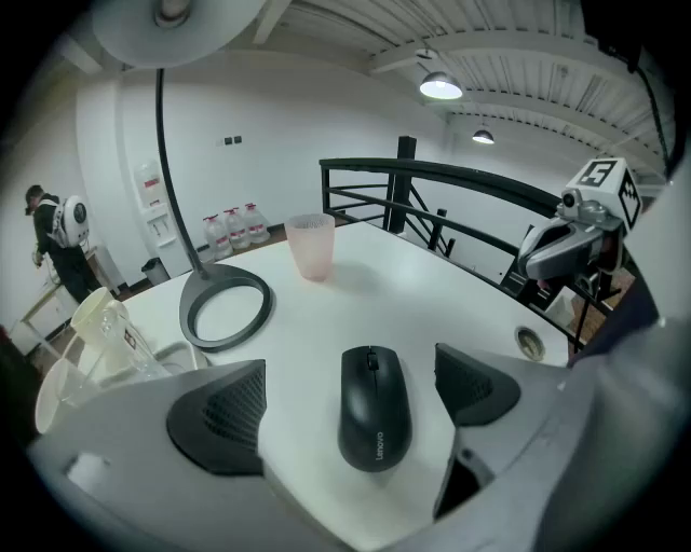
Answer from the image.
distance camera the spot at x=314, y=124 1.88 m
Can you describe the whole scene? A gripper is reaching over a white table that holds a black computer mouse, a pinkish frosted cup, the dark ring-shaped base of a lamp and some pale cups on a rack. Another gripper with black-and-white markers on it is visible on the right, near a black railing. In the background, a person wearing a white backpack-like device stands on the left, and large clear bottles are lined up by a white wall.
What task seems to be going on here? Picking up or placing a computer mouse
From the camera, how far is the white table at pixel x=410, y=297? 0.25 m
Is the spot at x=407, y=155 out past 1 m from the camera? Yes
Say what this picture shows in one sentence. A fisheye view shows a gripper's open jaws on either side of a black Lenovo mouse on a white table, with a cup and a lamp stand nearby.
The white table at pixel x=410, y=297 from the spot at x=371, y=179, distance? 3.11 m
